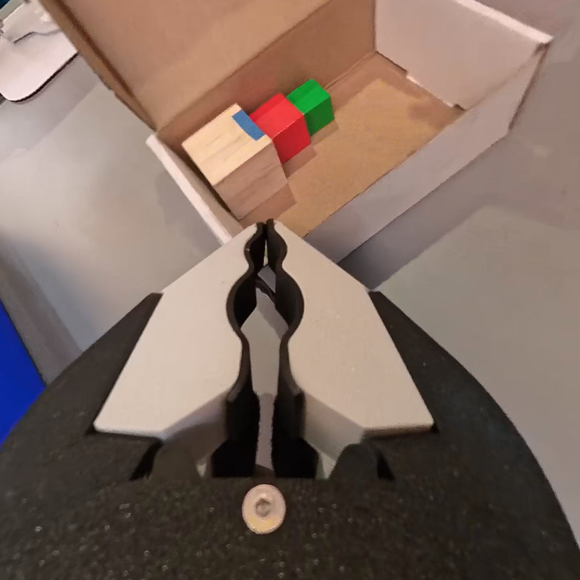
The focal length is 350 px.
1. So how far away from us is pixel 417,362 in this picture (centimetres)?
The depth is 8.0 centimeters.
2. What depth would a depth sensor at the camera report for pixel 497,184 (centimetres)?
The depth is 18.3 centimeters.
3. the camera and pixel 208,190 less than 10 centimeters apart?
nope
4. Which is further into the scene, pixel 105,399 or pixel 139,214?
Pixel 139,214 lies farther out.
